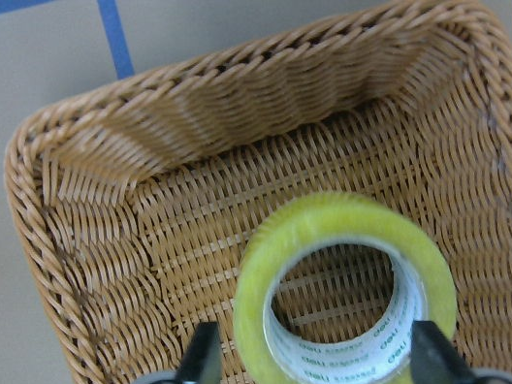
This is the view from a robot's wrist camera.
Counting only the direction the gripper points, the basket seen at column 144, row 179 is ahead of the jaw tips by 11.9 cm.
Distance from the claw tips to the tape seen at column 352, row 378 is estimated at 9.6 cm.
Relative to where the gripper currently aims, the basket lies 9.7 cm left and 4.5 cm up.
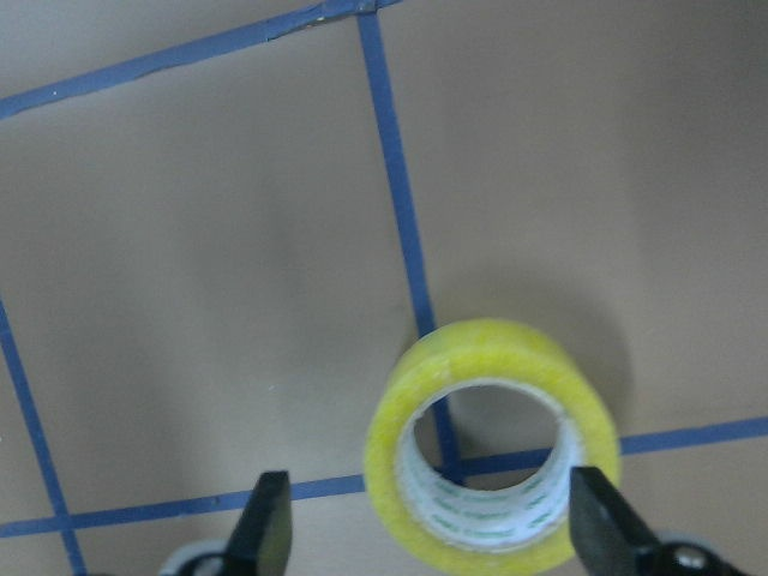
Counting only the direction the gripper points, the tape is ahead of the jaw tips by 9.4 cm.
Relative to where the gripper currently aims, the tape lies 2.3 cm right and 6.5 cm down.
